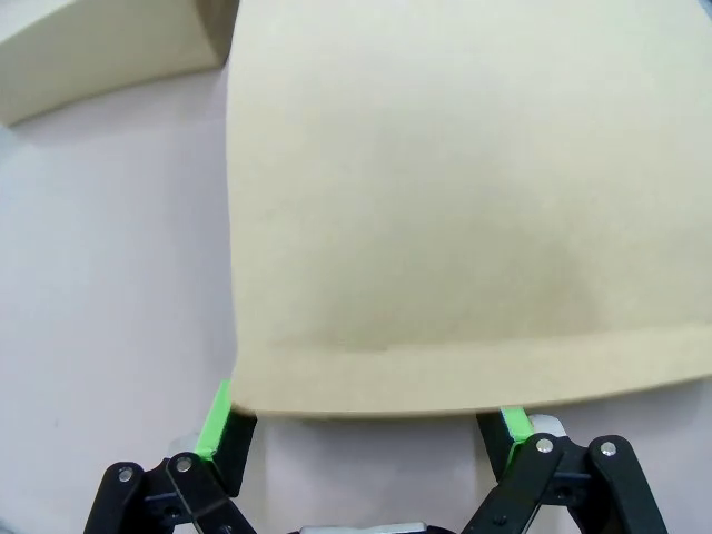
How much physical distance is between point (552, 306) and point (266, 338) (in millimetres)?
102

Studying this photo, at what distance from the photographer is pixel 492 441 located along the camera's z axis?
11.3cm

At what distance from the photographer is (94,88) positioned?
0.735ft

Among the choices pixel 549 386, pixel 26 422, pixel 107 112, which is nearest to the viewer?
pixel 549 386

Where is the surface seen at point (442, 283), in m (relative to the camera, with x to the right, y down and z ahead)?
(0.029, 0.003, 0.132)

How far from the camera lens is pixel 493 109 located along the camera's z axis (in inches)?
4.90

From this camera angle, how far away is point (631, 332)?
4.94 inches

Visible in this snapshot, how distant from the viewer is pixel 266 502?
0.14m

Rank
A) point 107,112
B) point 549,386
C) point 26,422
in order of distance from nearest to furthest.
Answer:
point 549,386 < point 26,422 < point 107,112

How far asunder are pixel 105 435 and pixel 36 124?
0.25 metres

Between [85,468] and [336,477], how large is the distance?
127mm

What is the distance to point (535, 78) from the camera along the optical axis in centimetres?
12.3

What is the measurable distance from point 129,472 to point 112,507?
0.045ft

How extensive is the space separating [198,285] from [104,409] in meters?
0.08

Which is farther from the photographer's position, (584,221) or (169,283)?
(169,283)

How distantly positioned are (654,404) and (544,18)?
17.1 cm

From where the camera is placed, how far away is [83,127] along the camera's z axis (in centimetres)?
22.3

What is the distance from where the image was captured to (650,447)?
134 mm

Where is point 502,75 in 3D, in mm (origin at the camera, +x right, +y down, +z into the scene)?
(52, -70, 124)

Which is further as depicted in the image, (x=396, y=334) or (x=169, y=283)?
(x=169, y=283)

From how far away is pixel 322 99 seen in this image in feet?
0.43

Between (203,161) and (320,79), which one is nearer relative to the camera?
(320,79)

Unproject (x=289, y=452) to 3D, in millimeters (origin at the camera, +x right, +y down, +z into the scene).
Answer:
(-27, 72, 150)
